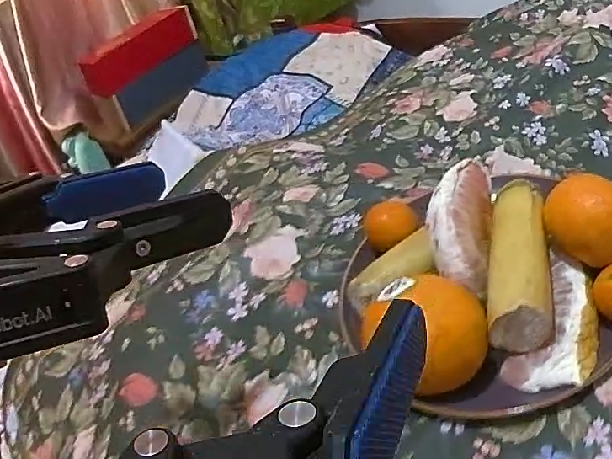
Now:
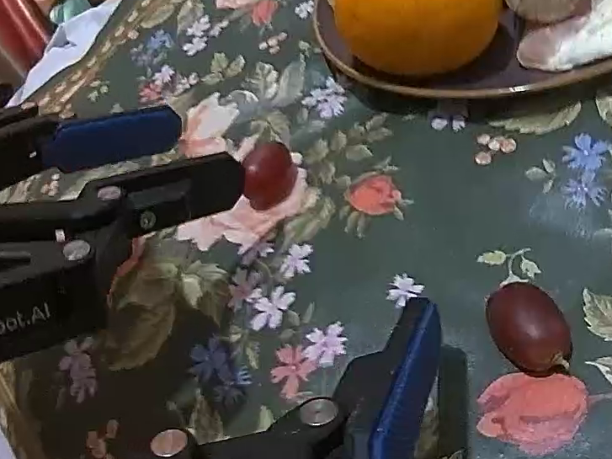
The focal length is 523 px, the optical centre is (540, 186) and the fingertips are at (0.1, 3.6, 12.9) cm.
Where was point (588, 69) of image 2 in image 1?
[550, 395]
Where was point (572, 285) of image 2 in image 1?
out of view
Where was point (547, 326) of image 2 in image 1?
out of view
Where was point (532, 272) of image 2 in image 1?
out of view
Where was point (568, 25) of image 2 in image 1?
[538, 354]
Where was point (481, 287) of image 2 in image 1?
out of view
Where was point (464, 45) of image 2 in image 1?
[460, 379]
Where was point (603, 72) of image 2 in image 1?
[561, 398]
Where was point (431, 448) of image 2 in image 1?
out of view
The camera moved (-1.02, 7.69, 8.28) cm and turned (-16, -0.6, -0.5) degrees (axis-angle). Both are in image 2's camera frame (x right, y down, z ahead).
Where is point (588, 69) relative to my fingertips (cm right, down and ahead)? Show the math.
Match in image 1: (550, 395)
Lens distortion: too large to triangulate
Depth by eye ≈ 18.5 cm
Right of the camera = (x - centre x) · depth / focal length = (588 - 540) · 18.5 / 523 = 1.7 cm
Down from the camera = (y - centre y) · depth / focal length = (69 - 186) · 18.5 / 523 = -4.1 cm
Offset = (right, down, depth) - fingertips = (1.7, -4.1, 18.5) - (0.1, 3.6, 12.9) = (1.6, -7.7, 5.6) cm
Would the fingertips close on that exact spot? no
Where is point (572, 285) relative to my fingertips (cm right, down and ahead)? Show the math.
Match in image 1: out of view, so can't triangulate
Depth by eye ≈ 15.2 cm
Right of the camera = (x - centre x) · depth / focal length = (572 - 540) · 15.2 / 523 = 0.9 cm
Down from the camera = (y - centre y) · depth / focal length = (285 - 186) · 15.2 / 523 = 2.9 cm
Offset = (right, down, depth) - fingertips = (0.9, 2.9, 15.2) - (0.1, 3.6, 12.9) = (0.8, -0.7, 2.3) cm
Would the fingertips close on that exact spot? no
